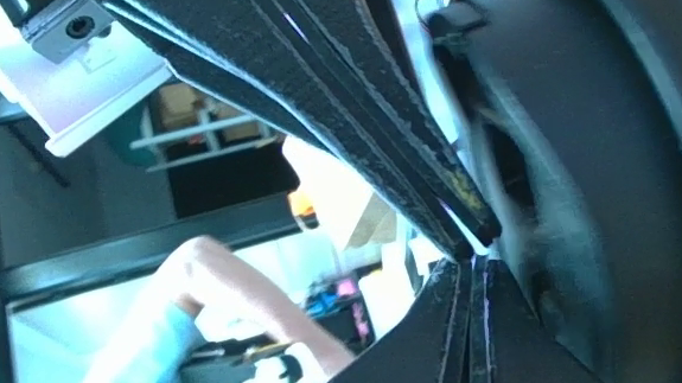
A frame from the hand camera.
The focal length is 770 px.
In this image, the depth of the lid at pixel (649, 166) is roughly 0.089 m.
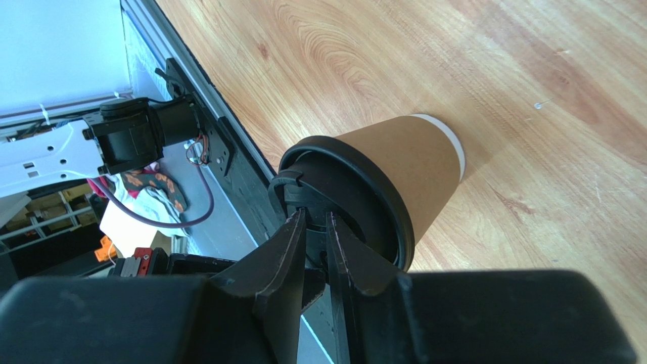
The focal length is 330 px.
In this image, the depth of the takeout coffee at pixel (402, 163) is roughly 0.168 m.
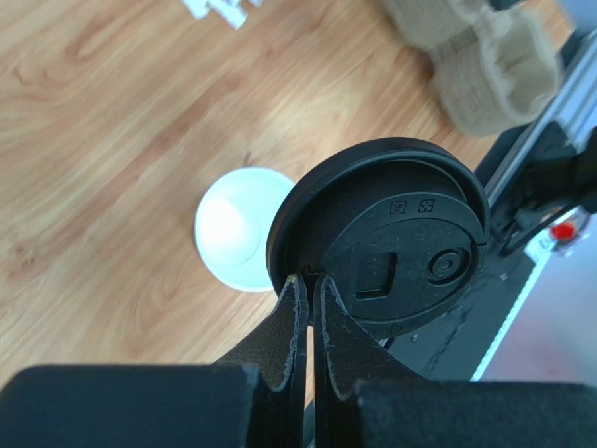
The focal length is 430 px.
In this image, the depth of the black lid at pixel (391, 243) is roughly 0.148 m.
